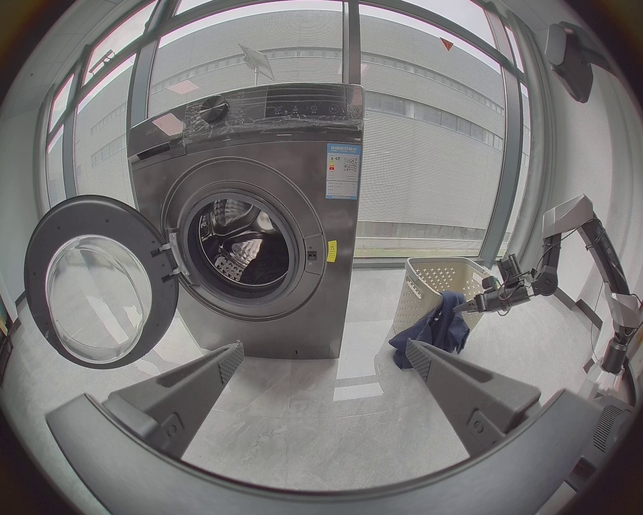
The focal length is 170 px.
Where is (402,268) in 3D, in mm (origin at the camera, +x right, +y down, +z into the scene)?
(629, 87, 1279)

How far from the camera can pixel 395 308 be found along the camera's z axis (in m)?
0.889

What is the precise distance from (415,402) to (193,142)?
0.970 meters

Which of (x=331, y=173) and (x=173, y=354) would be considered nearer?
(x=331, y=173)

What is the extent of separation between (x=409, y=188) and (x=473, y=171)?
2.091 ft

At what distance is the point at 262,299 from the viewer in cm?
47.2

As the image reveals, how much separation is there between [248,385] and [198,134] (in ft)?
2.479

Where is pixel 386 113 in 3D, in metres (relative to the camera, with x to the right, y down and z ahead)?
(0.413, -0.902, 0.864)

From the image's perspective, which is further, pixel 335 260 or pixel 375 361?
pixel 375 361

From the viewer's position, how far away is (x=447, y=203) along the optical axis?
45.15 inches

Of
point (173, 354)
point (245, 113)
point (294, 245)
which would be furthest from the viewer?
point (173, 354)

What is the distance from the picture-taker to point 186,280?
448 mm

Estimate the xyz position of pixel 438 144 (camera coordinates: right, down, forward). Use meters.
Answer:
(0.821, -0.789, 0.947)

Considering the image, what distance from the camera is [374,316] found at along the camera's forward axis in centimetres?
83.8

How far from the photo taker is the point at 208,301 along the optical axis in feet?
1.578

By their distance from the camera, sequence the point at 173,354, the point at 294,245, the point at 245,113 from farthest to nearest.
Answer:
the point at 173,354 → the point at 294,245 → the point at 245,113

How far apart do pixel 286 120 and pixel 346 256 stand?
1.032 ft

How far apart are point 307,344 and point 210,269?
406 millimetres

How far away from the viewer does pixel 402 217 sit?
1.187 metres

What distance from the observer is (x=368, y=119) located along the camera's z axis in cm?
88.1

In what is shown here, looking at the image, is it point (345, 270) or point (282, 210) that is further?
point (345, 270)

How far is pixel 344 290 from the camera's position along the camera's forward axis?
45.6 cm

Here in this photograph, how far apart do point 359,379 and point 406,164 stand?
124.7 cm
